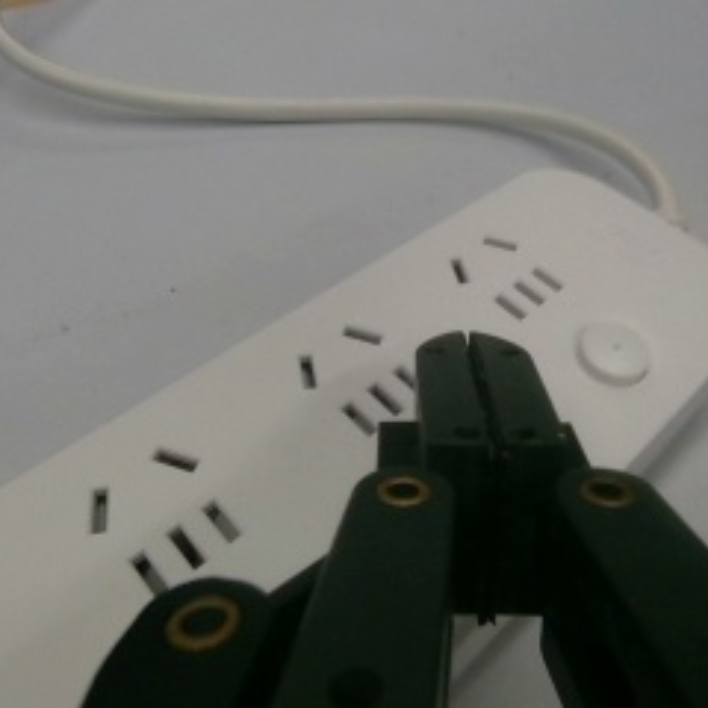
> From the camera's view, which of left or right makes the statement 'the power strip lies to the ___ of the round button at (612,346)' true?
Left
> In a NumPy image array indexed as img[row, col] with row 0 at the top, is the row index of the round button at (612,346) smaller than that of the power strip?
Yes
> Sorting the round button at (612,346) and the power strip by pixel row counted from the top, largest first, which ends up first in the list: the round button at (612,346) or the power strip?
The power strip
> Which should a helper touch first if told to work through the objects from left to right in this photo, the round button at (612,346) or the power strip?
The power strip
